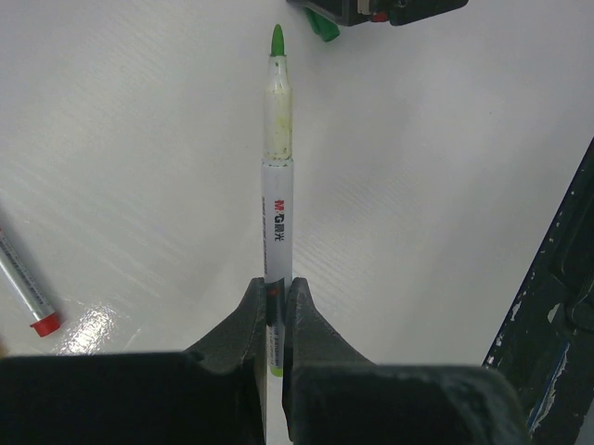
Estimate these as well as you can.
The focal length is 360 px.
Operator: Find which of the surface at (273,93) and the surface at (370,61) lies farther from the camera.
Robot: the surface at (370,61)
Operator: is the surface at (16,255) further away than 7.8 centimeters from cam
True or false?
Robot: true
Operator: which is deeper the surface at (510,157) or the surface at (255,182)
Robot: the surface at (510,157)
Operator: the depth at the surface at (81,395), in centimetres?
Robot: ~3.2 centimeters
